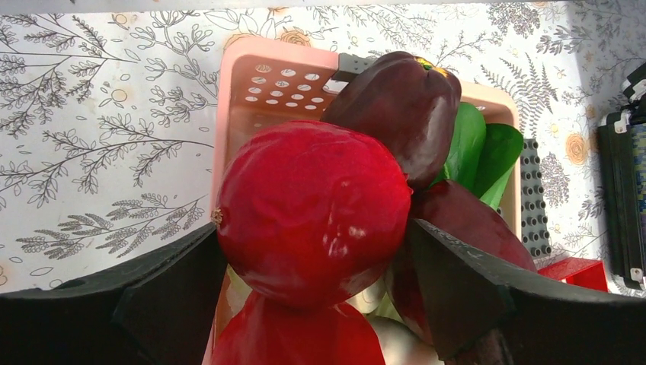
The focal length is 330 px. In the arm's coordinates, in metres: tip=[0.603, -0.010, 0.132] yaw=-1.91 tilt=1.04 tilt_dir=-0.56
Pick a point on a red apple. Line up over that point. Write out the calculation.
Red apple: pixel (312, 209)
Going straight down, the gripper lands at: (319, 227)
Error right in the image ≈ -0.019 m
Error up in the image ≈ 0.005 m
Image right, in the arm's axes = (cos(yaw), sin(yaw)) = (cos(-1.91), sin(-1.91)) = (-0.333, -0.943)
Image up, in the arm's axes = (-sin(yaw), cos(yaw)) = (0.943, -0.333)
Move = error right · image right + error up · image up = -0.019 · (-0.333, -0.943) + 0.005 · (0.943, -0.333) = (0.011, 0.016) m
New position = tip + move = (0.603, -0.010) + (0.011, 0.016) = (0.614, 0.006) m
Distance to move = √(0.011² + 0.016²) = 0.019 m
Already lined up (within 0.02 m)? 0.019 < 0.02, so yes
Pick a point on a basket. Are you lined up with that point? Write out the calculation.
Basket: pixel (267, 68)
Going straight down, the gripper lands at: (319, 227)
Error right in the image ≈ -0.019 m
Error up in the image ≈ 0.091 m
Image right, in the arm's axes = (cos(yaw), sin(yaw)) = (cos(-1.91), sin(-1.91)) = (-0.333, -0.943)
Image up, in the arm's axes = (-sin(yaw), cos(yaw)) = (0.943, -0.333)
Move = error right · image right + error up · image up = -0.019 · (-0.333, -0.943) + 0.091 · (0.943, -0.333) = (0.092, -0.012) m
New position = tip + move = (0.603, -0.010) + (0.092, -0.012) = (0.695, -0.022) m
Distance to move = √(0.092² + (-0.012)²) = 0.093 m
Lined up (within 0.02 m)? 0.093 ≥ 0.02, so no
